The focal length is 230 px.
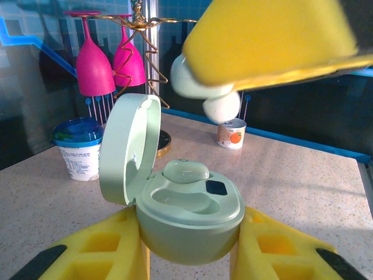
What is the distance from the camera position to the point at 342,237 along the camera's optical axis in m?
0.364

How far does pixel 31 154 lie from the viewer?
1.787 feet

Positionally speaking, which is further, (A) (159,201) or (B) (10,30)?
(B) (10,30)

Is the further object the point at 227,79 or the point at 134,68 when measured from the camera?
the point at 134,68

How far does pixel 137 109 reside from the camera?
71mm

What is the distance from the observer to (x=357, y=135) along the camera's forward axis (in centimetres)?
61.7

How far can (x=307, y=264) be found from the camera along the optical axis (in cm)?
5.4

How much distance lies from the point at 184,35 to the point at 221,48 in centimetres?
75.3

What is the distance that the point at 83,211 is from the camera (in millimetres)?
394

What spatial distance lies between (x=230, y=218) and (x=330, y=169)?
22.57 inches

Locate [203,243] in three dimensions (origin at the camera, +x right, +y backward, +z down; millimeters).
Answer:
(5, -66, 31)

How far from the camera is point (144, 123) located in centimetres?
10.4

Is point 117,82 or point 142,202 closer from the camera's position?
point 142,202

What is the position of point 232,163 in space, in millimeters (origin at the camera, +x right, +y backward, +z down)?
(110, -546, 57)

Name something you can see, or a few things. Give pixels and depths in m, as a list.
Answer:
- case (186, 217): 0.067 m

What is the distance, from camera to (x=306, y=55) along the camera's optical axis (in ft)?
0.174

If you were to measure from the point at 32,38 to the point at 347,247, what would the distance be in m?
0.710

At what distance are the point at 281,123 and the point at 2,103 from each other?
71.8 centimetres
